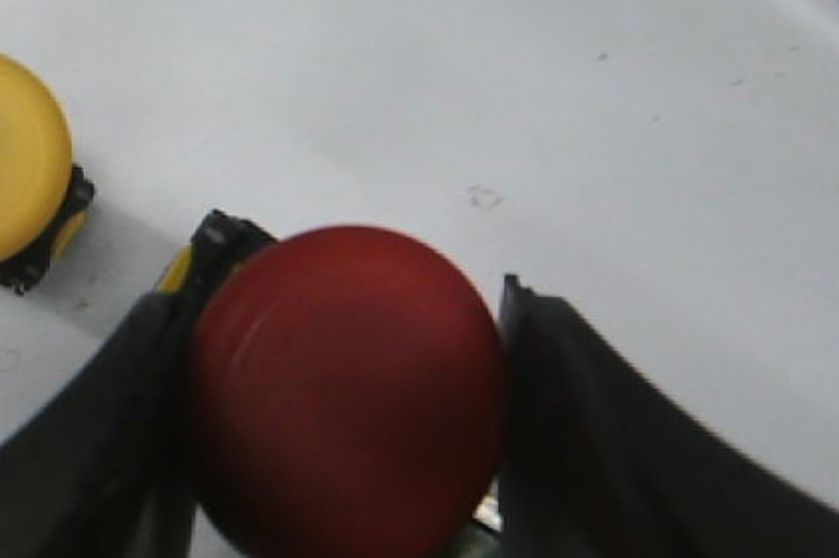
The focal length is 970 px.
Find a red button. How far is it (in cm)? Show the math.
Location: (349, 379)
Endpoints: (192, 406), (503, 406)
Apparent span = 503 - 192 = 311 px
True span: about 3.5 cm
Distance = focal length * true span / apparent span = 970 * 3.5 / 311 = 10.9 cm
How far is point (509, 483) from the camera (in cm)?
11.7
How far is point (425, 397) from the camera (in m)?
0.11
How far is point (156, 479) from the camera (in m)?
0.10
